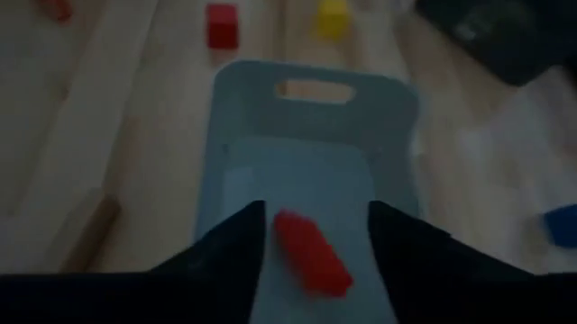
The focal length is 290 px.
What's the distance between the red bar at (311, 253) and pixel (106, 168)?
A: 0.04 m
B: 0.16 m
C: 0.35 m
D: 0.08 m
B
Range to the red bar at (311, 253)?
A: 0.19 m
B: 0.29 m
C: 0.12 m
A
Pixel (294, 112) is how far from the camera?
A: 0.34 m
B: 0.14 m
C: 0.51 m
D: 0.22 m
D
Can you tell how far pixel (480, 27) is from the camera?
A: 0.34 m
B: 0.20 m
C: 0.12 m
D: 0.07 m
A
Determine whether pixel (315, 249) or pixel (106, 168) is closer to the camera.
A: pixel (315, 249)
B: pixel (106, 168)
A
